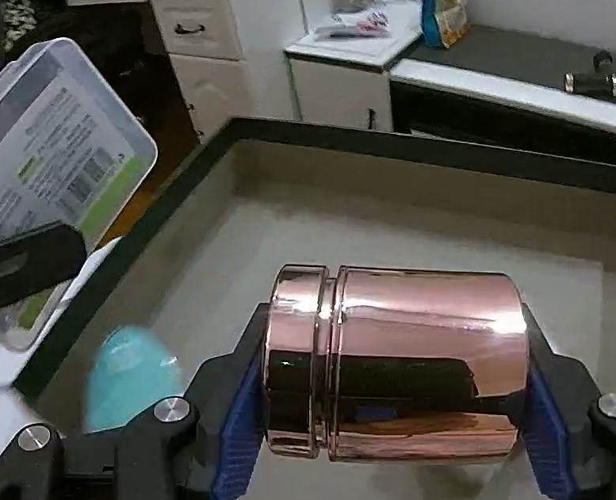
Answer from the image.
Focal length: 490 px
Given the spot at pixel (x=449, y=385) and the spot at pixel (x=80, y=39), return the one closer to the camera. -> spot at pixel (x=449, y=385)
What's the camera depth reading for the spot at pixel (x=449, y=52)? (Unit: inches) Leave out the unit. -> 43.1
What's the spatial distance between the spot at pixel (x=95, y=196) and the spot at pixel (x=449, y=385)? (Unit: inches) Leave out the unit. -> 4.6
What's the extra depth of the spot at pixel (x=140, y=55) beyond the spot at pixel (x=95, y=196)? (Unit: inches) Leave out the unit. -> 64.8
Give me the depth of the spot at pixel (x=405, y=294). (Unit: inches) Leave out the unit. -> 3.7
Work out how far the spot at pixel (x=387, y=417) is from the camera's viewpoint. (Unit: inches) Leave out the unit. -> 3.6
